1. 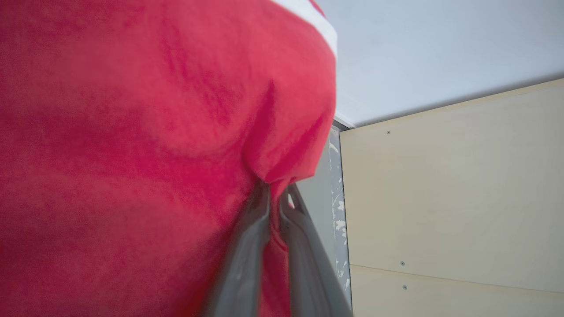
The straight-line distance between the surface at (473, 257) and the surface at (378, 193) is 0.220 m.
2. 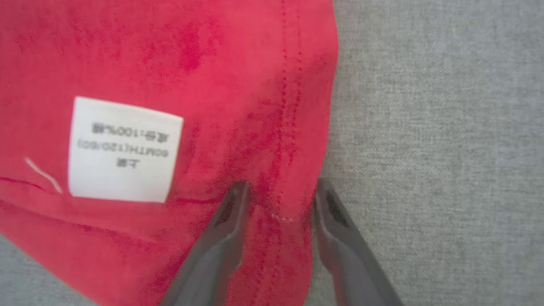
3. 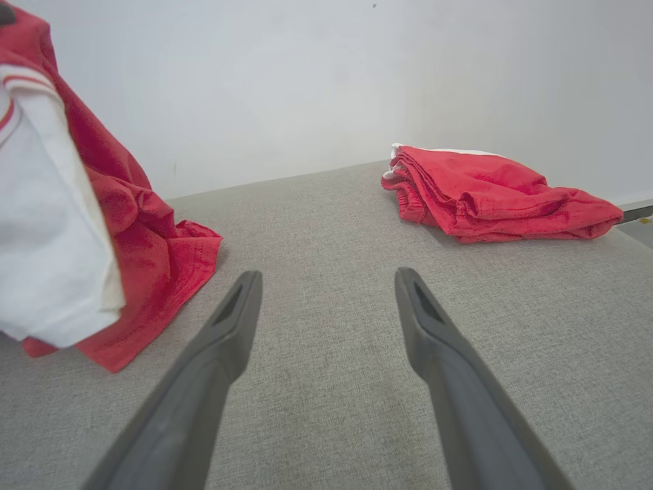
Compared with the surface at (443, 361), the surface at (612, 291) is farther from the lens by 0.147 m.
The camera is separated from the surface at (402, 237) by 0.293 m.
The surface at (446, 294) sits 0.230 m from the camera.
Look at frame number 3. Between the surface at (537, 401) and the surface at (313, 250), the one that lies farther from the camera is the surface at (313, 250).
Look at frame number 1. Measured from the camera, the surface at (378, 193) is 0.506 m away.
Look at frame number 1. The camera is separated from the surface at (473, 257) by 0.417 m.
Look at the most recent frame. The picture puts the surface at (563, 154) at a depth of 0.716 m.
